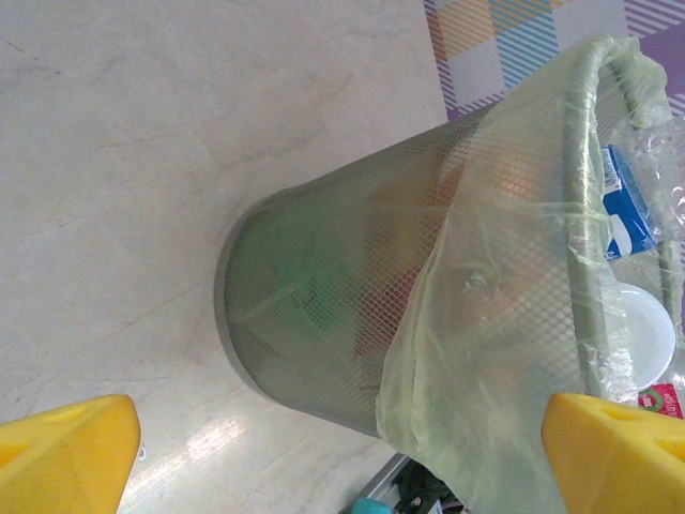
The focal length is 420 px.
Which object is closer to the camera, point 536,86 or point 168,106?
point 536,86

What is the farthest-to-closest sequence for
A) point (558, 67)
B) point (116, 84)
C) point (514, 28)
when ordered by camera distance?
point (514, 28), point (116, 84), point (558, 67)

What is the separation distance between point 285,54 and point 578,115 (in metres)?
0.360

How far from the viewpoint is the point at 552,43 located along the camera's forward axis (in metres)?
0.645

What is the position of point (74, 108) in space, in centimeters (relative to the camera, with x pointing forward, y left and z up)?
(28.7, 18.1, 10.3)

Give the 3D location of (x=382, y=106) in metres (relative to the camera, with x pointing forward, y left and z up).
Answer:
(0.560, -0.062, 0.203)

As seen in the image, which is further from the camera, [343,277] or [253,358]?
[253,358]

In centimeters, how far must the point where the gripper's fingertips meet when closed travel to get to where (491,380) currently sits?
8.6

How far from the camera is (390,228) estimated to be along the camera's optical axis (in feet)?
0.722

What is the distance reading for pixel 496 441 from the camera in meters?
0.160

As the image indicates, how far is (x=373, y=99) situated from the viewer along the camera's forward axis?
547 mm

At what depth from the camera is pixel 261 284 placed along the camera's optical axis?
302mm

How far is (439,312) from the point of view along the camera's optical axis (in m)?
0.176

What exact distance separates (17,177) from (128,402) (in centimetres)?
24.2

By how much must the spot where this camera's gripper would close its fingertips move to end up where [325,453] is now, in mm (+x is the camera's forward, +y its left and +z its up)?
(328, 11, -161)

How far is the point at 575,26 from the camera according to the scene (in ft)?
2.039

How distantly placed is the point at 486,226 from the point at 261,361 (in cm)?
20.5

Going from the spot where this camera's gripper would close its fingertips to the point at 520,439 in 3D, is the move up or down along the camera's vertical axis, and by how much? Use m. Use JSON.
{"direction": "down", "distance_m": 0.031}

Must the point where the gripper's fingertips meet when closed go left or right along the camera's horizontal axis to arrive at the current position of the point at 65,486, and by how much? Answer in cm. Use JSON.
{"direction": "left", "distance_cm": 4.6}

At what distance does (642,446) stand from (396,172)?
0.188m

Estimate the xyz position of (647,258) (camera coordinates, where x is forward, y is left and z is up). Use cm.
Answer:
(31.2, -23.3, 0.0)

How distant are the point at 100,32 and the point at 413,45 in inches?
18.56

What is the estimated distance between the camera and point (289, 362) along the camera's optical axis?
0.280 m

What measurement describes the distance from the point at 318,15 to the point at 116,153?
30.7 centimetres

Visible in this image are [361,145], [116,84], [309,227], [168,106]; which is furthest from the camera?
[361,145]

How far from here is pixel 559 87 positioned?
0.540 ft

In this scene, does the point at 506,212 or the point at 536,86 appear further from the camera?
the point at 536,86
